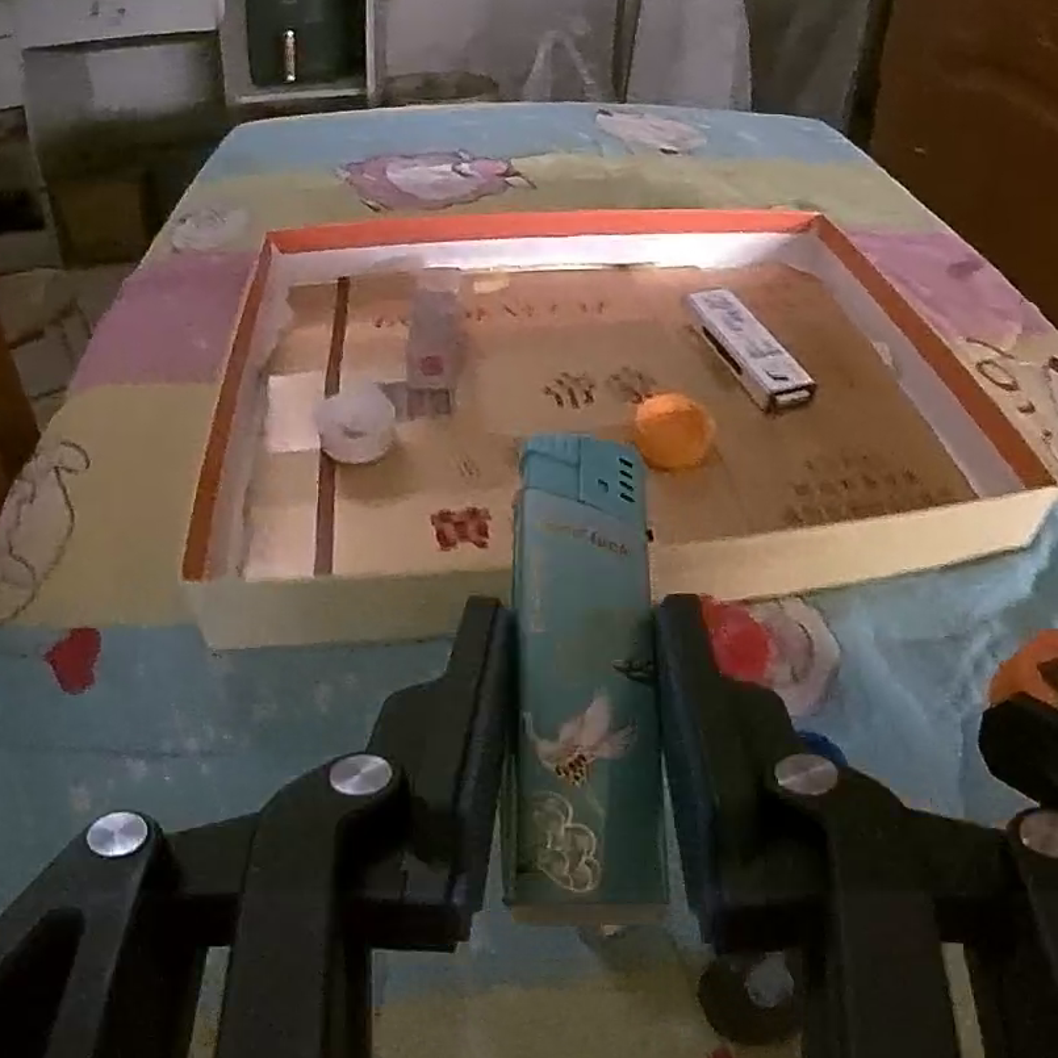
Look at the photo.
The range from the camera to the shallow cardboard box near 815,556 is 9.8 inches.
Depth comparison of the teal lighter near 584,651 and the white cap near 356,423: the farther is the white cap.
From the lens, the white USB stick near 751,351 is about 13.6 inches away.
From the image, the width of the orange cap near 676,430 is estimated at 1.3 inches.
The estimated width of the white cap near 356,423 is 1.2 inches.
